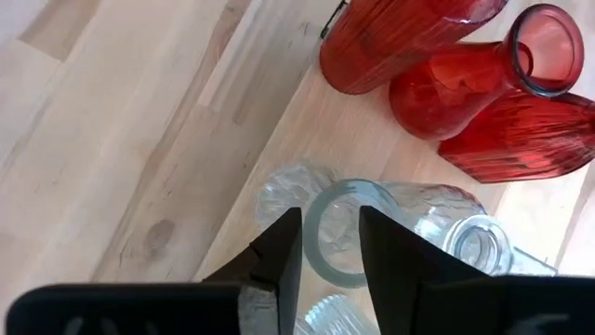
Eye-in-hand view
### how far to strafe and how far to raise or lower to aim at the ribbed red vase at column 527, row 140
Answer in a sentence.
12.7 cm right and 0.7 cm up should do it.

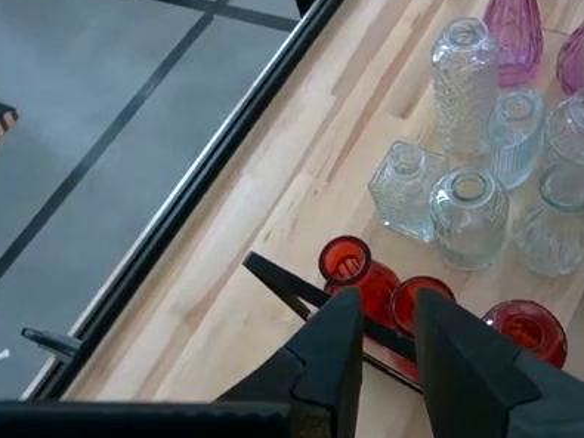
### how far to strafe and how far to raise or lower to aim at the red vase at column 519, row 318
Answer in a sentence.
8.4 cm right and 8.4 cm down should do it.

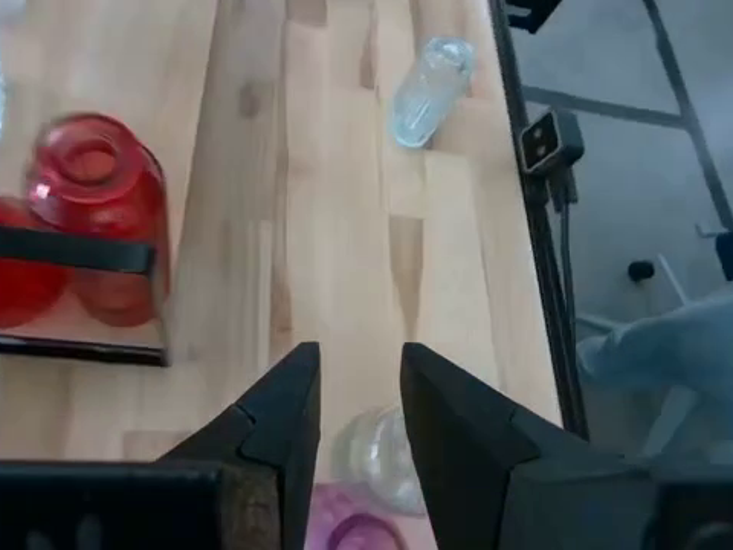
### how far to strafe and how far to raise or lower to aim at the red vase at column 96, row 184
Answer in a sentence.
9.0 cm left and 2.8 cm up should do it.

